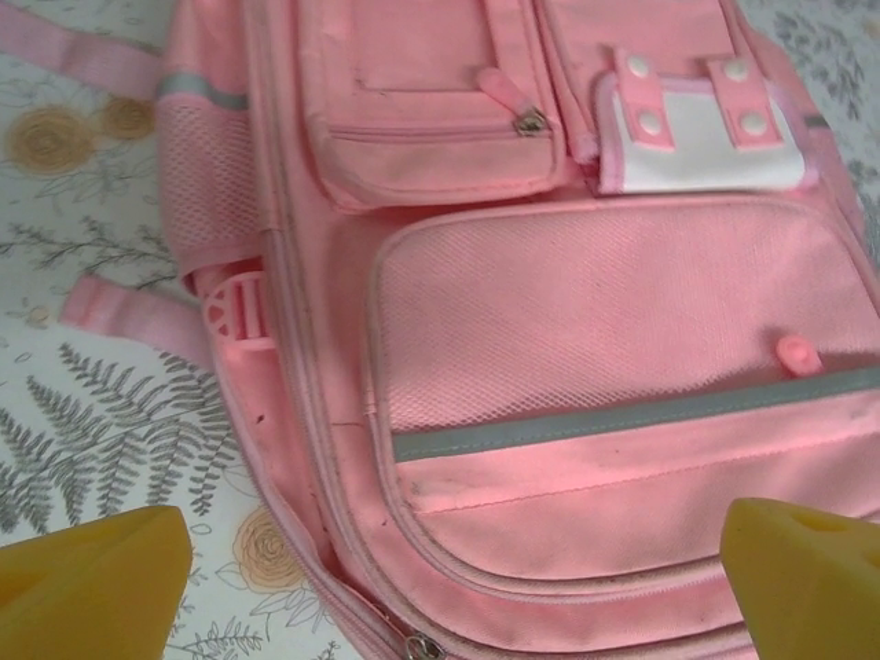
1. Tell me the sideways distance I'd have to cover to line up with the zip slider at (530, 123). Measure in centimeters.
right 3.7 centimeters
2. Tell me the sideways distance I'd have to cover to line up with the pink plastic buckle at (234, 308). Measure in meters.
left 0.089 meters
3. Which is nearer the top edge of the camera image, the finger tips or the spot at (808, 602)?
the finger tips
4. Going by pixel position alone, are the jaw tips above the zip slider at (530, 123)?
no
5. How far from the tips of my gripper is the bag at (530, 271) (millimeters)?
143 millimeters
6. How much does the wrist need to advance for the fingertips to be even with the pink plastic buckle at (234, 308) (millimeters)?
133 millimeters
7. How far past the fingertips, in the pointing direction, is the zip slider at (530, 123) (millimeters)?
194 millimeters
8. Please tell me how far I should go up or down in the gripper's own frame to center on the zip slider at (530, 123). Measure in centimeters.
up 5.1 centimeters
